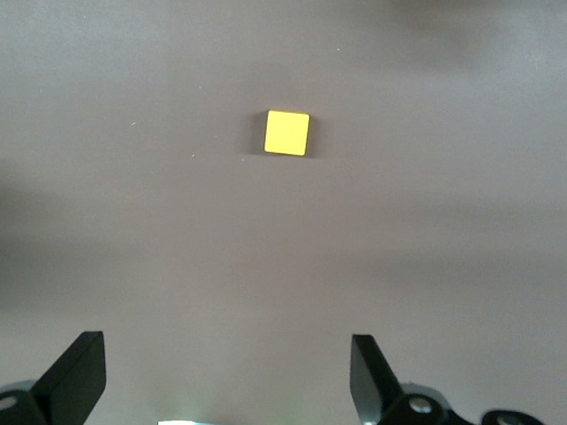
### How much further along its pointing direction must the tool tip go to reach the level of the block at (286, 126)? No need to be exact.
36 cm.

### The block at (286, 126) — how much sideways and how much up or down to line up? No need to be exact.
5 cm to the right and 10 cm up.

